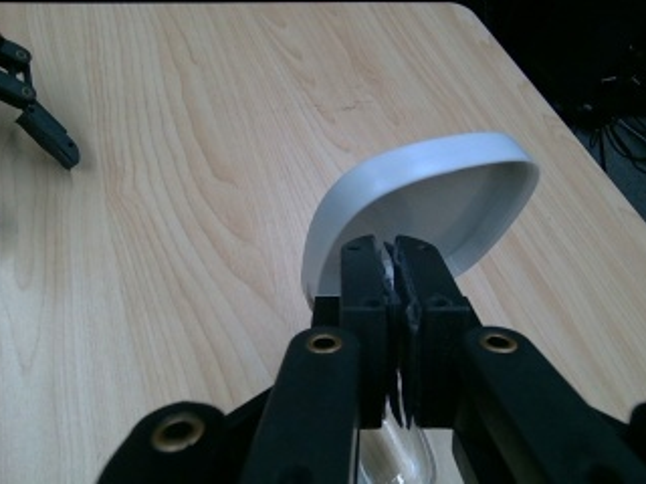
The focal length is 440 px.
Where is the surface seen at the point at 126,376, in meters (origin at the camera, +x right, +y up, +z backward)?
(-0.105, -0.072, -0.240)

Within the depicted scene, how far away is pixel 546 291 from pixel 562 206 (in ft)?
0.31

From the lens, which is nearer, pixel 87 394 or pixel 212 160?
pixel 87 394

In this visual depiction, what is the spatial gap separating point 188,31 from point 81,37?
0.09 m

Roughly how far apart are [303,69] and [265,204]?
158 millimetres

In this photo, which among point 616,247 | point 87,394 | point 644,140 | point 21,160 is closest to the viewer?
point 87,394

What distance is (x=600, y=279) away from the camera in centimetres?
33.4

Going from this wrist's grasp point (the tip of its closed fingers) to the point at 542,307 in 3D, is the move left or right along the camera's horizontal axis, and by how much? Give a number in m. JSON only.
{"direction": "right", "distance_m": 0.144}

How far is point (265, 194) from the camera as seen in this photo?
319 mm

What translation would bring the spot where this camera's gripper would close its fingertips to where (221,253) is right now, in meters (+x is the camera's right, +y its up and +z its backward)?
(-0.081, -0.001, -0.177)

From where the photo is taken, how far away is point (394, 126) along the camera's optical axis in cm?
38.4

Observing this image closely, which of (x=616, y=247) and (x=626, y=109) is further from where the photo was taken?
(x=626, y=109)

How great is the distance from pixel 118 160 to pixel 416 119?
0.25 metres

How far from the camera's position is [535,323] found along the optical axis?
0.30 metres

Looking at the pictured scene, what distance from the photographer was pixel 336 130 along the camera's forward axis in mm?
367

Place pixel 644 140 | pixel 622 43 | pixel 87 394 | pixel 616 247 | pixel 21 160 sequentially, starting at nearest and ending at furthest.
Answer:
pixel 87 394, pixel 21 160, pixel 616 247, pixel 622 43, pixel 644 140

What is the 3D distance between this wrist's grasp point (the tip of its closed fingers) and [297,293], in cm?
17.6

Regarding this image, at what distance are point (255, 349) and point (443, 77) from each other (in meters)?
0.33

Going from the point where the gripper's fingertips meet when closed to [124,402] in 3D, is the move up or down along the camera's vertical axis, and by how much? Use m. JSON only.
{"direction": "down", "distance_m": 0.077}

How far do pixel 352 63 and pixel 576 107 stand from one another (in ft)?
4.18

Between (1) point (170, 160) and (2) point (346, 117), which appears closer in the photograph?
(1) point (170, 160)

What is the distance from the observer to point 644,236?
1.209ft

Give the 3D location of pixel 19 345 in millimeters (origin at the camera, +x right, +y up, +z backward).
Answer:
(-160, -55, -239)

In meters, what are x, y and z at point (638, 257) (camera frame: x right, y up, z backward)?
(0.267, -0.013, -0.354)

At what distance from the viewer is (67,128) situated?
1.044 feet

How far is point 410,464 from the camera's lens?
24.0 centimetres

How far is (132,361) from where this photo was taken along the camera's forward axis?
244 mm
